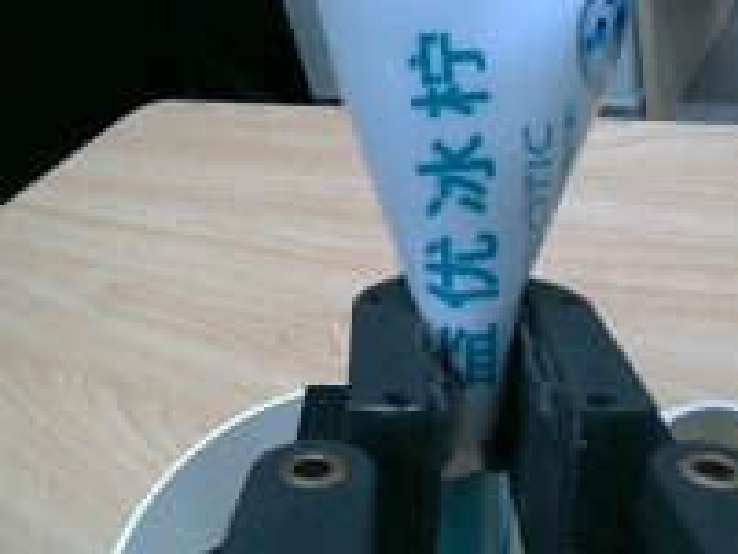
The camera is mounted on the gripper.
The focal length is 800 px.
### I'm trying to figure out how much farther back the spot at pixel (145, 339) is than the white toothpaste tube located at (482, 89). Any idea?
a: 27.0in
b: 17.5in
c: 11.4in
c

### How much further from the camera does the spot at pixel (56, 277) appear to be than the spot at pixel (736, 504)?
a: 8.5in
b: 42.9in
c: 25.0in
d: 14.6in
d

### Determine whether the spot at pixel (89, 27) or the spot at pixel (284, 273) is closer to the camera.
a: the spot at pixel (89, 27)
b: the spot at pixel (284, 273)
b

